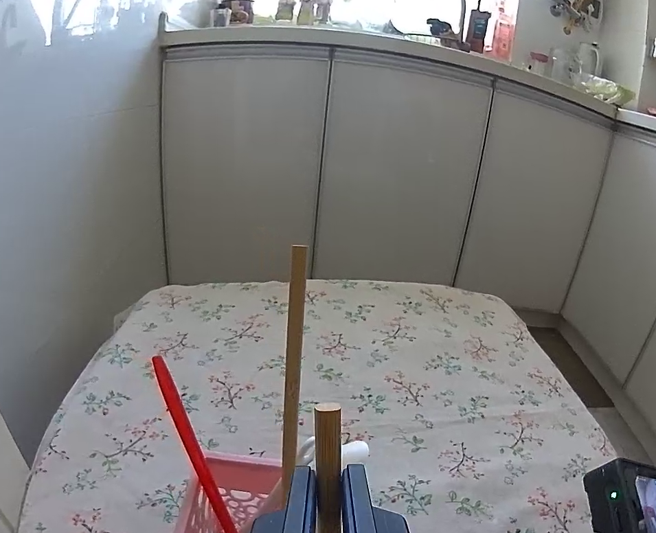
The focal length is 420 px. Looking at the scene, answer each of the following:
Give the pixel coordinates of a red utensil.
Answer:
(191, 444)

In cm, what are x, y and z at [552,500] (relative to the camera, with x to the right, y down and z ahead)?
(21.7, 20.9, 31.5)

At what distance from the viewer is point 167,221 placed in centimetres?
106.9

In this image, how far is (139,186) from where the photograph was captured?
0.881 meters

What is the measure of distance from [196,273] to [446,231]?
683 millimetres

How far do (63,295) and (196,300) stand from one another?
0.220 meters

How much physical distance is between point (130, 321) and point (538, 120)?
3.462 feet

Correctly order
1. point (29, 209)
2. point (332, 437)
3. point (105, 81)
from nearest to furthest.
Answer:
point (332, 437) < point (29, 209) < point (105, 81)

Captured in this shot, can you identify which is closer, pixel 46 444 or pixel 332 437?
pixel 332 437

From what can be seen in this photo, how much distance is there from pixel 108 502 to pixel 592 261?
1.292 meters

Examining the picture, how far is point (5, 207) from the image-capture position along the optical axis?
409 millimetres

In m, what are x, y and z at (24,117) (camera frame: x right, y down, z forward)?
(-0.382, -0.221, 0.424)

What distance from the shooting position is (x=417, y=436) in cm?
39.5

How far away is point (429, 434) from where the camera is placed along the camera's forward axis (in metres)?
0.399

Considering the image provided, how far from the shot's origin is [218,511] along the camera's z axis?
0.684 ft

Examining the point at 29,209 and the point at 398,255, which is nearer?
the point at 29,209

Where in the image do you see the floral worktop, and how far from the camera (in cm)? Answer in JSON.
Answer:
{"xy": [432, 382], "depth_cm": 47.6}

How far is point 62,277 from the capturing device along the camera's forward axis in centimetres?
56.5

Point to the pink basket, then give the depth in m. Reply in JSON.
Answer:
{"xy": [249, 475], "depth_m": 0.228}

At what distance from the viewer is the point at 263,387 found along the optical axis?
0.440m
